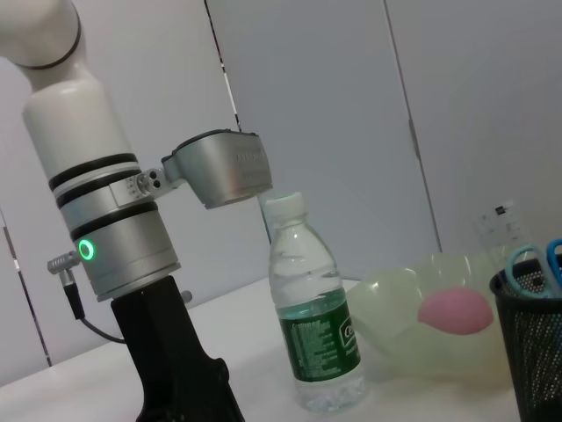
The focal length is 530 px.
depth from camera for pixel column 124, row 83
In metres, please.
0.854 metres
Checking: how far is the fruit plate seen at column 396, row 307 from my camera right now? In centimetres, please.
56.1 centimetres
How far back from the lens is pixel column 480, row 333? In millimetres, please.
397 millimetres
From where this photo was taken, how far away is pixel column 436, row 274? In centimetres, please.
58.1 centimetres
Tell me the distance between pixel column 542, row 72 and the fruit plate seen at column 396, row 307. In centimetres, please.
26.5 centimetres
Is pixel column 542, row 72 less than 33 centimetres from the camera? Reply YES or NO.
NO
